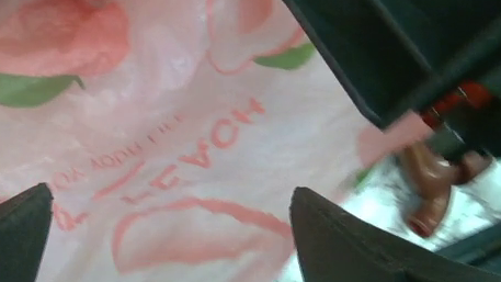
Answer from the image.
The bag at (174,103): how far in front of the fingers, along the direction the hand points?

about 8.5cm

